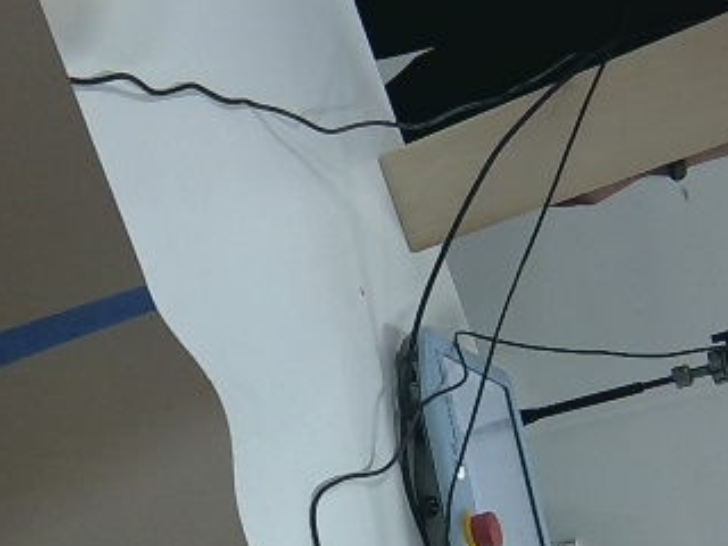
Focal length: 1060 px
How much distance separates the camera from point x=53, y=83 in mm?
Depth: 370 mm.
How far off is point x=497, y=119 from whoever took this picture in mm?
956 mm, roughly.
depth of point x=126, y=251
(Unit: mm)
I'd estimate 374 mm.
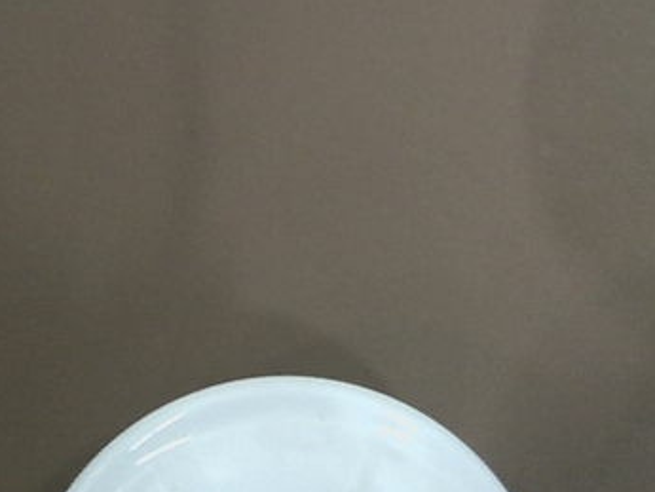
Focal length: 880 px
How much distance separates the camera from point x=112, y=162 in mm?
Depth: 201 mm.
How far off is point x=230, y=373 from whoever took this picture in mm?
203 mm, roughly.
depth of point x=283, y=50
(Unit: mm)
I'd estimate 207 mm.
